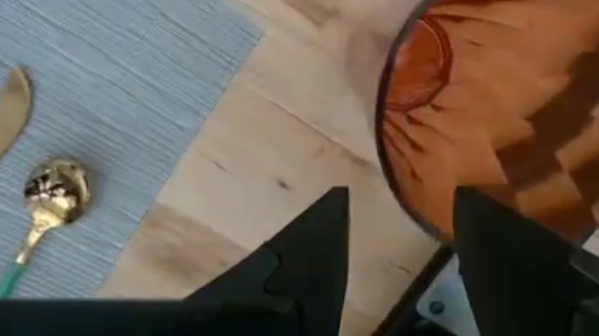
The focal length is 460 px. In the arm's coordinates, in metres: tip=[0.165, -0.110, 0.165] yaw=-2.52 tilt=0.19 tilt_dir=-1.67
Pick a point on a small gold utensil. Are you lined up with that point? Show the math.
Small gold utensil: pixel (59, 197)
Going straight down, the gripper lands at: (336, 93)
Error right in the image ≈ -0.155 m
Error up in the image ≈ -0.051 m
Image right, in the arm's axes = (cos(yaw), sin(yaw)) = (cos(-2.52), sin(-2.52)) = (-0.813, -0.582)
Image up, in the arm's axes = (-sin(yaw), cos(yaw)) = (0.582, -0.813)
Move = error right × image right + error up × image up = -0.155 × (-0.813, -0.582) + (-0.051) × (0.582, -0.813) = (0.096, 0.132) m
Goal = tip + move = (0.165, -0.110) + (0.096, 0.132) = (0.261, 0.022) m
Length of the move = √(0.096² + 0.132²) = 0.163 m
Lined up (within 0.02 m)? 0.163 ≥ 0.02, so no
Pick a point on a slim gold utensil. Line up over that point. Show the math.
Slim gold utensil: pixel (10, 113)
Going straight down, the gripper lands at: (336, 93)
Error right in the image ≈ -0.180 m
Error up in the image ≈ -0.006 m
Image right, in the arm's axes = (cos(yaw), sin(yaw)) = (cos(-2.52), sin(-2.52)) = (-0.813, -0.582)
Image up, in the arm's axes = (-sin(yaw), cos(yaw)) = (0.582, -0.813)
Move = error right × image right + error up × image up = -0.180 × (-0.813, -0.582) + (-0.006) × (0.582, -0.813) = (0.143, 0.110) m
Goal = tip + move = (0.165, -0.110) + (0.143, 0.110) = (0.308, 0.000) m
Length of the move = √(0.143² + 0.110²) = 0.180 m
Lined up to begin with (within 0.02 m)? 0.180 ≥ 0.02, so no
